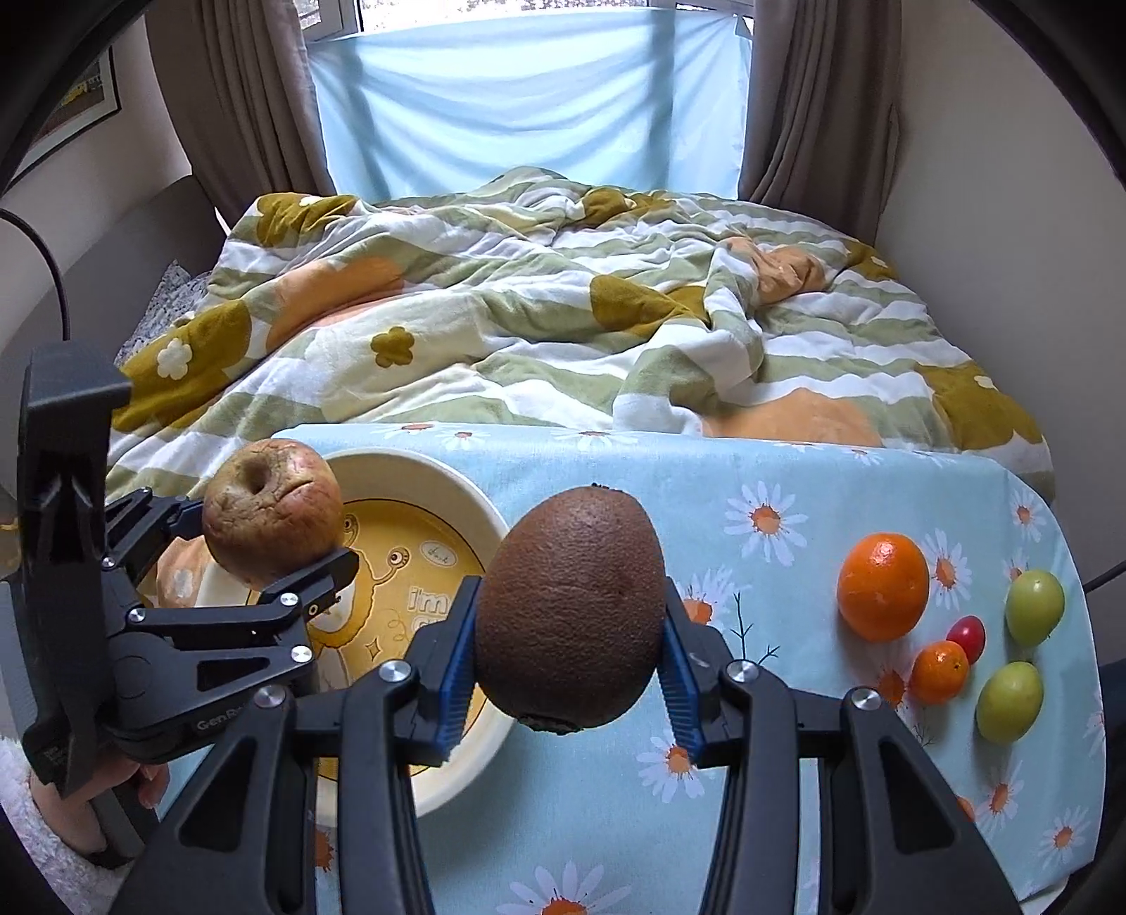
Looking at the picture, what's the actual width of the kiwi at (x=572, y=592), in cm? Maybe 4.4 centimeters.
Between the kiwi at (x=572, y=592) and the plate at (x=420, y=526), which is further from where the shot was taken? The plate, I'd say.
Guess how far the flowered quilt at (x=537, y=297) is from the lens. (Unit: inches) The camera is 23.7 inches from the flowered quilt at (x=537, y=297).
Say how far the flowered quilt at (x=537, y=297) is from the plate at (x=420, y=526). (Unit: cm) About 47.7 centimeters apart.
